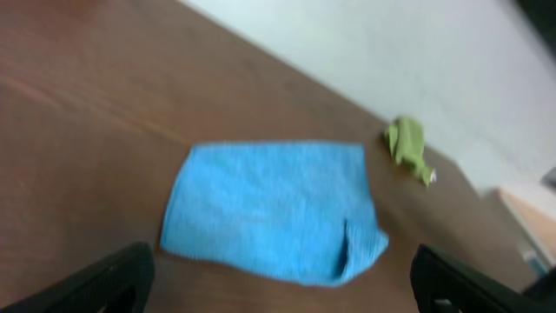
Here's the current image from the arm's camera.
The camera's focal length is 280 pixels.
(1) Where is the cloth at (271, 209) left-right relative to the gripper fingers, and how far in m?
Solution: Should be 0.010 m left.
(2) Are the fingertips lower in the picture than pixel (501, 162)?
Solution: Yes.
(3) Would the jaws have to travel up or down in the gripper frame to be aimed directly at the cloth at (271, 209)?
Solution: You'd move down.
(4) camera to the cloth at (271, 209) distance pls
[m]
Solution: Depth: 0.324 m.
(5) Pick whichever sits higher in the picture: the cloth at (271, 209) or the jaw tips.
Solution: The cloth at (271, 209) is higher in the picture.
